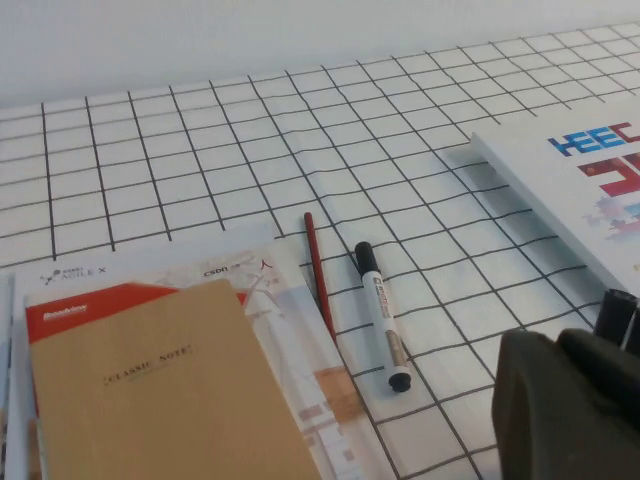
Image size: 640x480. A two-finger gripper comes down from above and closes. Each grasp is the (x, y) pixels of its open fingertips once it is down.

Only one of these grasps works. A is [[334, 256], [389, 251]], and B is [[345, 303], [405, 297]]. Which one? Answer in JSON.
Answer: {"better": "B", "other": "off_balance"}

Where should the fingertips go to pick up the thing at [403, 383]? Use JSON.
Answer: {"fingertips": [[356, 313], [401, 309]]}

